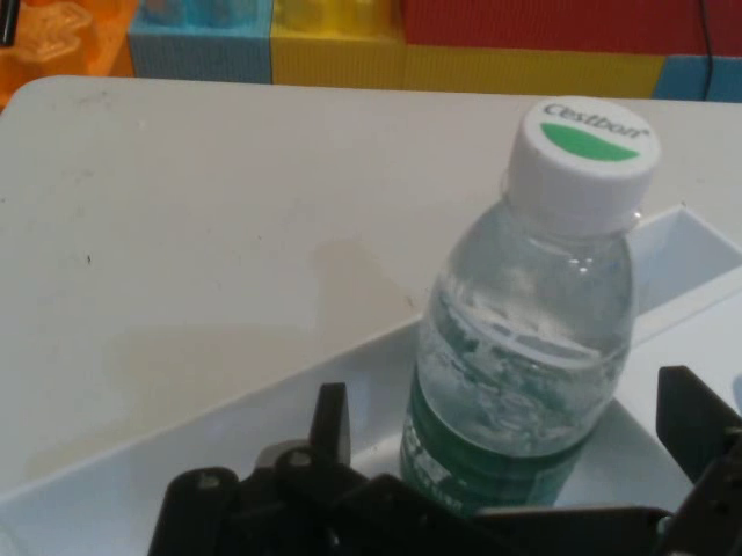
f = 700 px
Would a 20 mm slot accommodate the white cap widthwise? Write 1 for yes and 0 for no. 0
